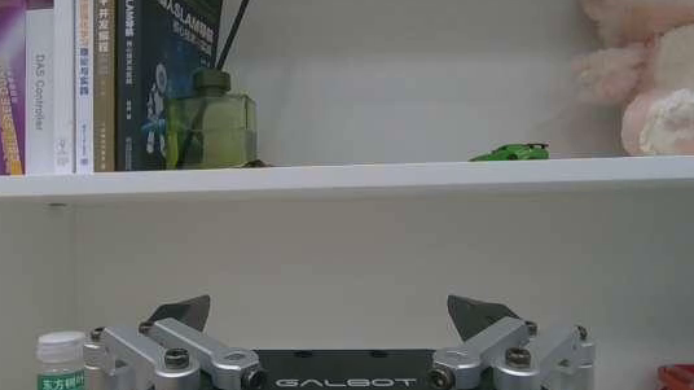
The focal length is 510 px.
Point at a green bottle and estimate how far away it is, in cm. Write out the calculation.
Pixel: (211, 126)
Endpoints: (167, 118), (254, 118)
Size in the image = 254 - 167 = 87 px
True size ≈ 9.3 cm
Distance from the camera = focal length × true size / size in the image = 510 × 9.3 / 87 = 54.5 cm
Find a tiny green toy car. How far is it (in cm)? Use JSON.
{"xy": [530, 149], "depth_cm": 47.6}
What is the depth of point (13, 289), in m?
0.54
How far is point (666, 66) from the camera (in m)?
0.53
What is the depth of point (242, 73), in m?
0.67
